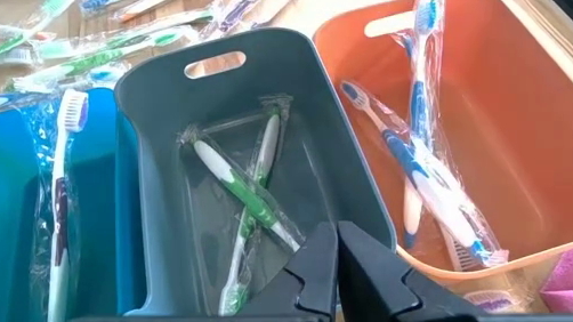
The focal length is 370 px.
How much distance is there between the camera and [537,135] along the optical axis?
0.825 ft

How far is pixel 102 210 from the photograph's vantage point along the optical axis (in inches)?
12.02

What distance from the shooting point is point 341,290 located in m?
0.089

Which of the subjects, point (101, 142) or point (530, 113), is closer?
point (530, 113)

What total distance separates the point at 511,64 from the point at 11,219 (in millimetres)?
406

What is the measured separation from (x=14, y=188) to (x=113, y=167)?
0.081m

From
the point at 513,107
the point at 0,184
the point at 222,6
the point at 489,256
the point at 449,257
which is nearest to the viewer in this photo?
the point at 489,256

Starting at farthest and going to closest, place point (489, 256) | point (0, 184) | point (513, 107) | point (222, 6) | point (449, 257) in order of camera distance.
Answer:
point (222, 6) > point (0, 184) > point (513, 107) > point (449, 257) > point (489, 256)

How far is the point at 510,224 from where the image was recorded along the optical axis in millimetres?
252

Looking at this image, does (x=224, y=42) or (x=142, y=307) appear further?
(x=224, y=42)

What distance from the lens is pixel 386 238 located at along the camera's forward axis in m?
0.190

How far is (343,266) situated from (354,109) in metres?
0.250

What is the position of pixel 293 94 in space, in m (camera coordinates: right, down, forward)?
(0.007, -0.056, 0.313)

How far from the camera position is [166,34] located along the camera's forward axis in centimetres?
40.1

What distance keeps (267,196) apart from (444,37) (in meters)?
0.195

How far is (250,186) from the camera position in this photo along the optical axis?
27.8cm

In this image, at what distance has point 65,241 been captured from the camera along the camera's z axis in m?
0.261

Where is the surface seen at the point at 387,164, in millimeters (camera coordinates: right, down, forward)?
(80, 3, 290)

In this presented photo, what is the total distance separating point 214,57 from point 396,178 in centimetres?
16.7

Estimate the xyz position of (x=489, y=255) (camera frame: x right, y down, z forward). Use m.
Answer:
(0.108, 0.050, 0.190)

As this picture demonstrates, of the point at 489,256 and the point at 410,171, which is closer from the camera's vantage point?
the point at 489,256

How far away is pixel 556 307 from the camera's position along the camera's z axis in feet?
0.720

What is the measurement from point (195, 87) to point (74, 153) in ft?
0.402
